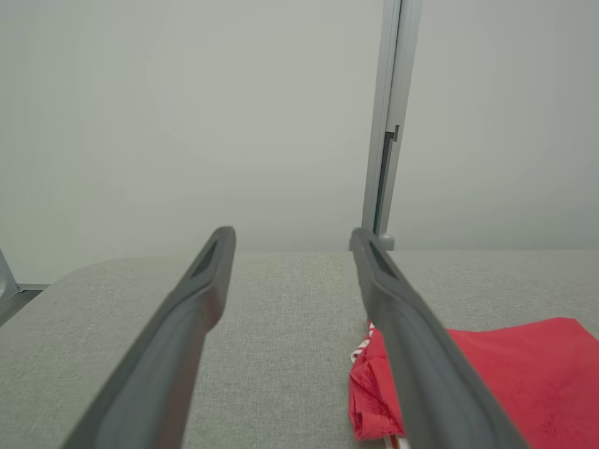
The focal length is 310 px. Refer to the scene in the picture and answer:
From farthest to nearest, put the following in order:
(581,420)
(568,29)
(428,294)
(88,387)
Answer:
(568,29), (428,294), (88,387), (581,420)

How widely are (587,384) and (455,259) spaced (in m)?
0.23

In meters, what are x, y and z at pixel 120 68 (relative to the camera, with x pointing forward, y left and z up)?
(0.607, 0.367, 0.322)

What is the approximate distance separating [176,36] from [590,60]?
823 mm

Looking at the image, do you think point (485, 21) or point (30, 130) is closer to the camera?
point (485, 21)

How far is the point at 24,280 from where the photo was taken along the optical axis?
0.88 metres

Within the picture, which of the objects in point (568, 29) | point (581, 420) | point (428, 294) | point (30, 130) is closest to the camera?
point (581, 420)

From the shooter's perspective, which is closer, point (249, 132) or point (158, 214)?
point (249, 132)

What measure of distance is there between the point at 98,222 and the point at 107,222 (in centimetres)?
2.6

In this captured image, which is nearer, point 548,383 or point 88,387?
point 548,383

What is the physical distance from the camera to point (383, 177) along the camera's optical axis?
2.315 feet

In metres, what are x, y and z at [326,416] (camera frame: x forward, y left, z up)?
(0.229, -0.020, -0.144)

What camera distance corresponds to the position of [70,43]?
1.929 feet

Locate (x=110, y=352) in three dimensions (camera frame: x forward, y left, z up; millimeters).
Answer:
(290, 180, -122)

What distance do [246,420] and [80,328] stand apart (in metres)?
0.22

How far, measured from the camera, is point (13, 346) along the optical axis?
0.997 ft

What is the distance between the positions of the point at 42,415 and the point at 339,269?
12.85 inches

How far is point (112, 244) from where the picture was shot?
804 millimetres

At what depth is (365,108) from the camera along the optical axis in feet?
2.06

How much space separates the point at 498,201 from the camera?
2.324 feet

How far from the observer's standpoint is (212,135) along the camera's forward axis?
2.177 feet

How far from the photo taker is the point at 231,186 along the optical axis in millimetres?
716

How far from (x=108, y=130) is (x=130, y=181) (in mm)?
121
